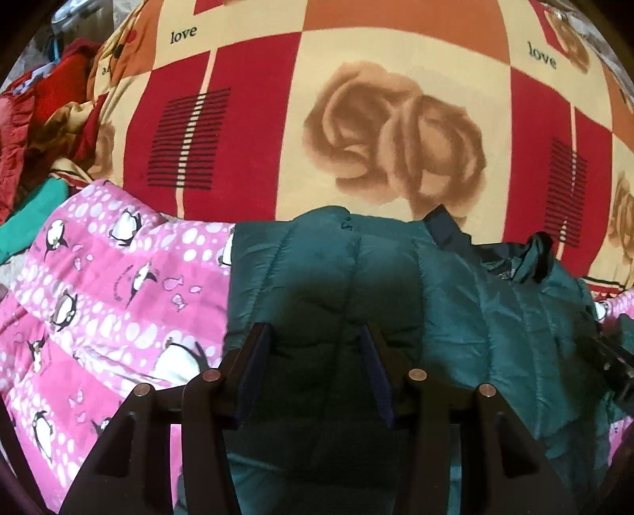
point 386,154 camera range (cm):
22.2
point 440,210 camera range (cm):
21.6
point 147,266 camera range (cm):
20.7
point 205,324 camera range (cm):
17.0
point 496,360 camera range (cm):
11.7
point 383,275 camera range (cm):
15.8
